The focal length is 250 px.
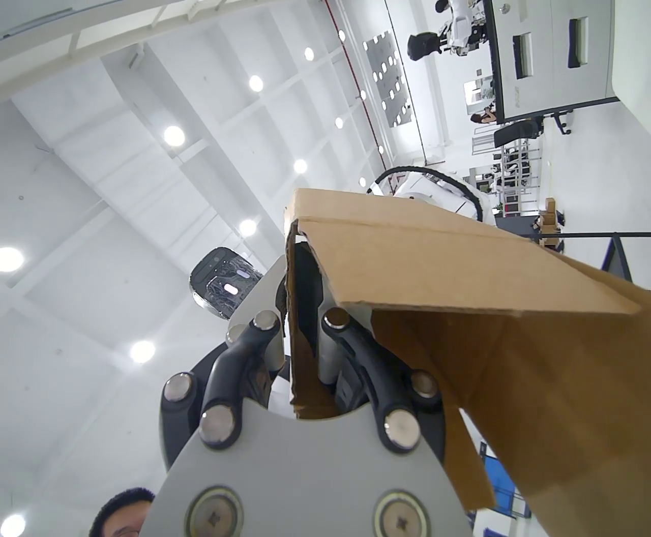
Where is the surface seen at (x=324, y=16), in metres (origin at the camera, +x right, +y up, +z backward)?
(0.135, 5.522, -5.172)

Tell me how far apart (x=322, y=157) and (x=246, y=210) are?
6.871 feet

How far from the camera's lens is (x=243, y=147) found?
388.7 cm

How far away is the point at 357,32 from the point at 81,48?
5.753m

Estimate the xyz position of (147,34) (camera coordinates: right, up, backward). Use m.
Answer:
(-1.997, 2.648, -2.596)

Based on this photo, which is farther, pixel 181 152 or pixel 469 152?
pixel 469 152

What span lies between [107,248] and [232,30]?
12.769 feet

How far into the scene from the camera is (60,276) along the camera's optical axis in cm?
250.5

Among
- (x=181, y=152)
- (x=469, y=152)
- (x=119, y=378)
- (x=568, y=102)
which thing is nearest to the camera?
(x=568, y=102)

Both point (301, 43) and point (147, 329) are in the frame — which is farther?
point (301, 43)

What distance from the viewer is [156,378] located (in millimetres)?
3105

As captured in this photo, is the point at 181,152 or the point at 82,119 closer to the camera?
the point at 82,119

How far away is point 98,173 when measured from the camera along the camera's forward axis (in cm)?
261.3

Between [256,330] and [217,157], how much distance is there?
4190mm

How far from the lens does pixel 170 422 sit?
65 mm

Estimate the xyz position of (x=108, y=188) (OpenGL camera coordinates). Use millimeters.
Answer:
(-2397, 823, -2676)

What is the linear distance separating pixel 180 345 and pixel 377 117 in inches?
262.03

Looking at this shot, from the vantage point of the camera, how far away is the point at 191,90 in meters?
3.352

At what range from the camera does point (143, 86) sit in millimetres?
3170

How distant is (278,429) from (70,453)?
13.913 ft

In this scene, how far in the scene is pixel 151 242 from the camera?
3023 millimetres

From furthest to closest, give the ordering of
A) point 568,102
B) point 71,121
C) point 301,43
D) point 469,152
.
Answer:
point 469,152
point 301,43
point 71,121
point 568,102

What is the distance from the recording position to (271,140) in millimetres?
4275
